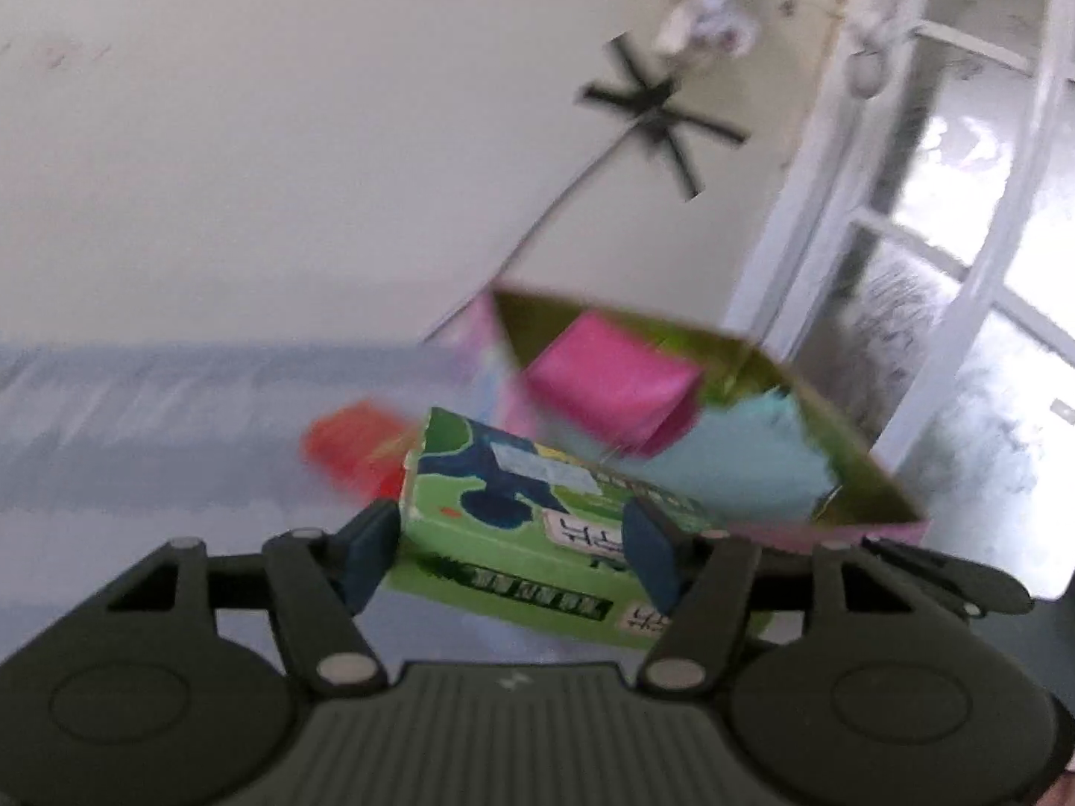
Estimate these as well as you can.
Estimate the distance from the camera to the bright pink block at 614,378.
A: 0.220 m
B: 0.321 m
B
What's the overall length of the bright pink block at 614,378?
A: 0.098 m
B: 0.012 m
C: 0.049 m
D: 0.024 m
A
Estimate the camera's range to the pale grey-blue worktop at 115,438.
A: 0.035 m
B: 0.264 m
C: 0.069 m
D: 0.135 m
B
